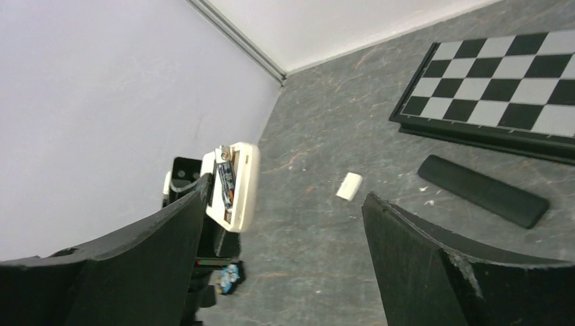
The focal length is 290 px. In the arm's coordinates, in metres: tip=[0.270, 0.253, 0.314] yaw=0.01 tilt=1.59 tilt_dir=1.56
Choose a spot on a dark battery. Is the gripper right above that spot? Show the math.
Dark battery: pixel (226, 180)
Where the gripper would land: (480, 311)
Error right in the picture ≈ -0.040 m
Error up in the picture ≈ 0.025 m
Picture right, in the arm's axes = (cos(yaw), sin(yaw)) = (cos(0.01), sin(0.01)) = (1.000, 0.010)
Picture up, in the arm's axes = (-sin(yaw), cos(yaw)) = (-0.010, 1.000)
Move = error right · picture right + error up · picture up = -0.040 · (1.000, 0.010) + 0.025 · (-0.010, 1.000) = (-0.040, 0.025) m
Target = tip + move = (0.270, 0.253) + (-0.040, 0.025) = (0.230, 0.278) m
Length of the move = √((-0.040)² + 0.025²) = 0.047 m
Lined up (within 0.02 m)? 0.047 ≥ 0.02, so no
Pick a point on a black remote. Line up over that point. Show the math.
Black remote: pixel (483, 191)
Where the gripper would land: (480, 311)
Error right in the picture ≈ 0.057 m
Error up in the picture ≈ 0.122 m
Picture right, in the arm's axes = (cos(yaw), sin(yaw)) = (cos(0.01), sin(0.01)) = (1.000, 0.010)
Picture up, in the arm's axes = (-sin(yaw), cos(yaw)) = (-0.010, 1.000)
Move = error right · picture right + error up · picture up = 0.057 · (1.000, 0.010) + 0.122 · (-0.010, 1.000) = (0.056, 0.123) m
Target = tip + move = (0.270, 0.253) + (0.056, 0.123) = (0.326, 0.376) m
Length of the move = √(0.056² + 0.123²) = 0.135 m
Lined up to begin with (within 0.02 m)? 0.135 ≥ 0.02, so no
